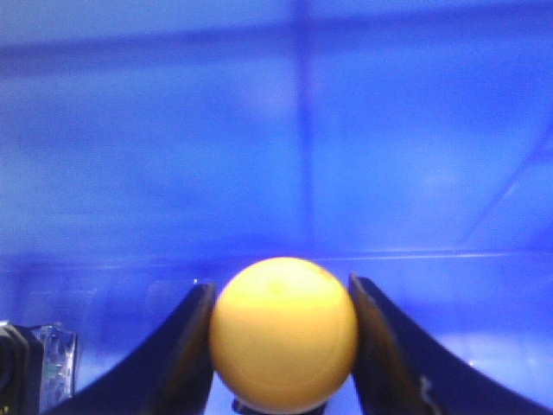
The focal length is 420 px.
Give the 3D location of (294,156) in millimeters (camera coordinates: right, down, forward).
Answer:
(4, -11, 112)

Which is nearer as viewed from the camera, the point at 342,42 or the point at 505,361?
the point at 342,42

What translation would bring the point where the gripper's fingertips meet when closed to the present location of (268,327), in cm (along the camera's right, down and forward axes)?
(-0.3, -0.1, -1.7)

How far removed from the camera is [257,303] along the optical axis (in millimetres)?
104

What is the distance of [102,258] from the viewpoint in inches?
7.08

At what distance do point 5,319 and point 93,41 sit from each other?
0.513ft

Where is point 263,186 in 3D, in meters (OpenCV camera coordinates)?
(-0.005, -0.004, 0.126)

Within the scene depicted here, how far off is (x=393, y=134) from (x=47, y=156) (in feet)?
0.30

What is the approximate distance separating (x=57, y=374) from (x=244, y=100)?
0.14 m

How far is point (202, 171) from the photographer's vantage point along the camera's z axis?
4.68 inches

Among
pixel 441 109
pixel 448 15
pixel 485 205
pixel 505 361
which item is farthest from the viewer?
pixel 505 361

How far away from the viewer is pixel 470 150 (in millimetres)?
109

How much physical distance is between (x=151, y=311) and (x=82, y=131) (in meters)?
0.10

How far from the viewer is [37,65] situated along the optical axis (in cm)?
8.5

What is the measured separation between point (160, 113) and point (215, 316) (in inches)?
2.02

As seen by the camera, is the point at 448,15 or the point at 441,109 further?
the point at 441,109

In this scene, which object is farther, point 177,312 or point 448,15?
point 177,312

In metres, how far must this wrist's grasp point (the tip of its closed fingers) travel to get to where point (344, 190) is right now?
0.04

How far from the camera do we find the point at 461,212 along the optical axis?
13.9cm

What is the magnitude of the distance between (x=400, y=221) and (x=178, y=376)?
0.299ft

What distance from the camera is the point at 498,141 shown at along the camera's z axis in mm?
106

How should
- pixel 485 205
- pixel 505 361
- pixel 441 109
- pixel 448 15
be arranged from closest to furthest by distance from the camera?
pixel 448 15
pixel 441 109
pixel 485 205
pixel 505 361

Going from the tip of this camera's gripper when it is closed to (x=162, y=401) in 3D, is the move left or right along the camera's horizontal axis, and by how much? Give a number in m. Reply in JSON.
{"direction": "left", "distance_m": 0.021}

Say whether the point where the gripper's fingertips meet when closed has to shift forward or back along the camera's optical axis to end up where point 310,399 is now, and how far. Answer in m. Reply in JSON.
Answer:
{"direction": "back", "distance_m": 0.019}

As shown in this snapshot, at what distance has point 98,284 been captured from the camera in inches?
7.34

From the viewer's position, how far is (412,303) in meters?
0.17

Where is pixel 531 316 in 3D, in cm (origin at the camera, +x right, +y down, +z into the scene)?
(9.8, 4.6, 16.7)
